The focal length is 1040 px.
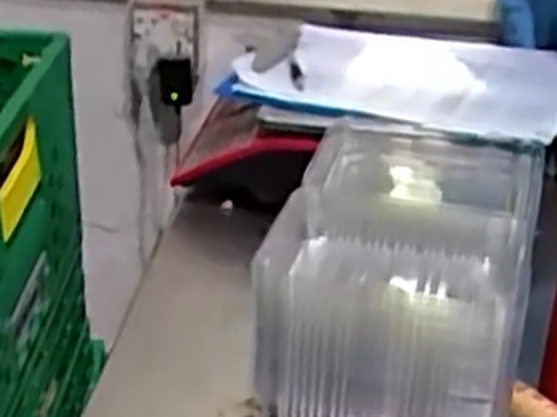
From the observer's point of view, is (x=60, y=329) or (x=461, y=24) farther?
(x=461, y=24)

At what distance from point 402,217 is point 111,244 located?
2.139ft

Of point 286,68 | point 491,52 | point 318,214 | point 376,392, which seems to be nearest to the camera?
point 376,392

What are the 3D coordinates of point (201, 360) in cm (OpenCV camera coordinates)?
(-6.0, 11.8, 80.7)

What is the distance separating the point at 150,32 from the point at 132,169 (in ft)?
0.588

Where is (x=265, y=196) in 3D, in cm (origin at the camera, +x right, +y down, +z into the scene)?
(-1.2, -1.1, 99.3)

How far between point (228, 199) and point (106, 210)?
1.083 ft

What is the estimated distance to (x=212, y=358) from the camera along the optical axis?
803 mm

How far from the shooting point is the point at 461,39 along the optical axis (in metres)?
1.198

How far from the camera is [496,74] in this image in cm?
109.1

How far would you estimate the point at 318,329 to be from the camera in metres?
0.678

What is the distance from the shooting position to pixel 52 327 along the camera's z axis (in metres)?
0.894

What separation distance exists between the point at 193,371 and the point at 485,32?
57.6 cm

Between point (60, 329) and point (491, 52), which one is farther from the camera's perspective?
point (491, 52)

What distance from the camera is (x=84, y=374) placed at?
1018 millimetres

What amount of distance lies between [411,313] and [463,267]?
0.428 feet

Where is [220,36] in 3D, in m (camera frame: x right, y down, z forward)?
(-0.065, -0.193, 1.173)

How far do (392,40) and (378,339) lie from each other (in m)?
0.566

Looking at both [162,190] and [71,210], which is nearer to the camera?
[71,210]

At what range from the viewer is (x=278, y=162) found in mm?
982

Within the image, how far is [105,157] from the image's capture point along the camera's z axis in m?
1.278

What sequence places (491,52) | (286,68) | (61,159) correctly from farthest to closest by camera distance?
1. (491,52)
2. (286,68)
3. (61,159)

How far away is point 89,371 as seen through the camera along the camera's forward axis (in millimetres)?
1033
